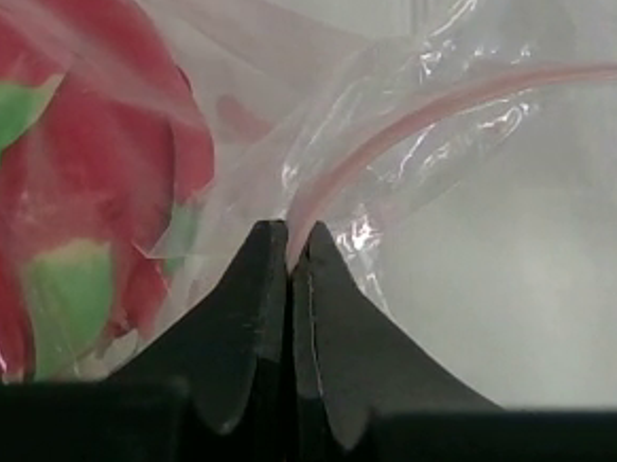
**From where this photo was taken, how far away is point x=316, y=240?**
Looks like 133 millimetres.

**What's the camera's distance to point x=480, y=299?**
Maybe 409 millimetres.

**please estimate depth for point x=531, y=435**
About 34 millimetres.

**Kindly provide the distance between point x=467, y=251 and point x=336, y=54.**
My estimate is 116 millimetres.

